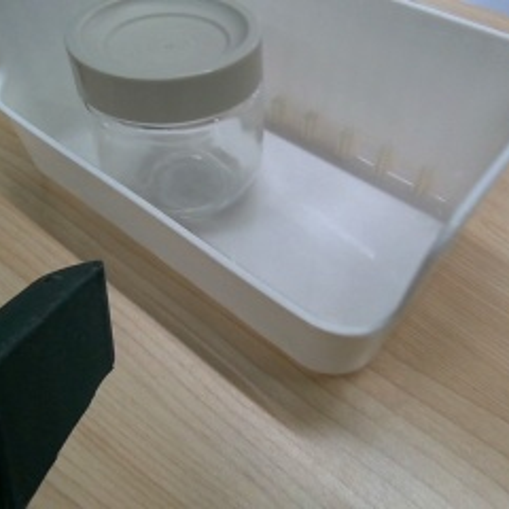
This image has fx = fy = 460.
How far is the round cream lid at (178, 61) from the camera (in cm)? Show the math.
Actual size ≈ 7.1 cm
Edges: (71, 61), (259, 61)
Size in the image = 259 - 71 = 188 px
Distance from the camera = focal length · actual size / size in the image = 460 · 7.1 / 188 = 17.4 cm
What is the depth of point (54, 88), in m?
0.252
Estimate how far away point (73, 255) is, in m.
0.225
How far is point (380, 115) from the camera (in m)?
0.244
